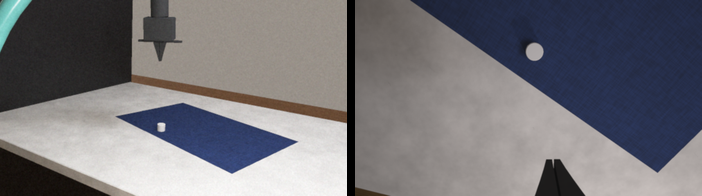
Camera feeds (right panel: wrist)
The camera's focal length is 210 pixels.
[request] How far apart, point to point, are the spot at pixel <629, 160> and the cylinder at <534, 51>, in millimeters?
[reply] I get 267mm.
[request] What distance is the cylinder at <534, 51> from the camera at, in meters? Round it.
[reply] I'd say 0.30m.
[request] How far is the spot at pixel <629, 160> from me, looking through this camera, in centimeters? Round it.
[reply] I'd estimate 38cm.
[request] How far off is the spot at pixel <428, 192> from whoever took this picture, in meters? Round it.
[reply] I'd estimate 0.39m.
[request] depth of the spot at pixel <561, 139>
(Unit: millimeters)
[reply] The camera is 363mm from the spot at pixel <561, 139>.
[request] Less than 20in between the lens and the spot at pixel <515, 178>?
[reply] Yep
